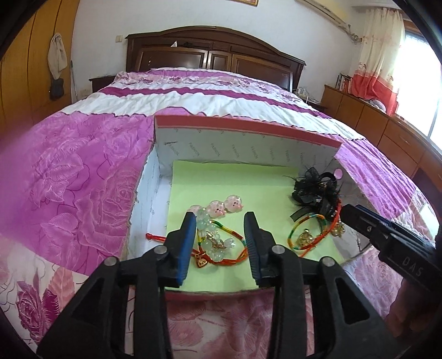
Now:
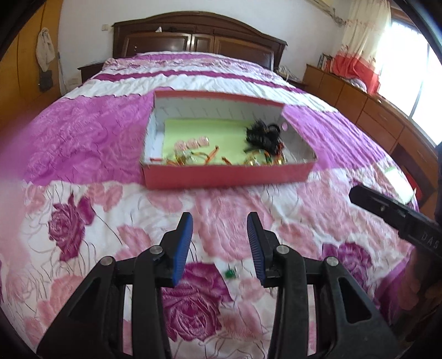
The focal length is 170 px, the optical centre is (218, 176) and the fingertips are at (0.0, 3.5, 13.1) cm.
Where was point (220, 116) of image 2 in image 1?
[257, 158]
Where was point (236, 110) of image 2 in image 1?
[279, 150]
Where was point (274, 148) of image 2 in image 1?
[331, 211]
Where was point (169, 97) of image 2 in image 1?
[180, 126]
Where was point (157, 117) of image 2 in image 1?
[159, 157]
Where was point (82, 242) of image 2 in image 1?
out of view
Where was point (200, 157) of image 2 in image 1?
[231, 236]
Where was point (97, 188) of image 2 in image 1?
[65, 282]
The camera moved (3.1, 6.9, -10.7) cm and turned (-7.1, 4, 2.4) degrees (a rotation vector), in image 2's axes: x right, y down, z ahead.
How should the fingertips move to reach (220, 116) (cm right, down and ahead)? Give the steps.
In image 1: (257, 158)
Lens distortion: small
With the camera's turn undone = (257, 158) rotated by (7.1, -4, -2.4) degrees = (244, 135)
Parallax in x = 244 - 220 = 24 px
Pixels from centre = 244 - 218 = 26 px
Depth = (focal length * move right - pixels from centre * move ahead) / parallax = (170 * 3.1 - 26 * (-10.7)) / 24 = (527 - (-278.2)) / 24 = 805.2 / 24 = 33.6 cm
Right of the camera ~ 0.4 cm
Down from the camera ~ -12.4 cm
Offset = (right, down, depth) - fingertips = (0.4, -12.4, 33.6) - (0.0, 3.5, 13.1) = (0.4, -15.9, 20.5) cm
Would the fingertips close on that exact spot? no
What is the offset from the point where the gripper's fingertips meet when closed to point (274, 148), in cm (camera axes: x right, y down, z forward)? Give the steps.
In image 1: (331, 211)
Lens distortion: too large to triangulate
Depth ~ 30.0 cm
Right of the camera ~ 10.3 cm
Down from the camera ~ -5.2 cm
Offset = (right, down, depth) - fingertips = (10.3, -5.2, 30.0) - (0.0, 3.5, 13.1) = (10.3, -8.7, 16.9) cm
Would the fingertips close on that exact spot? no
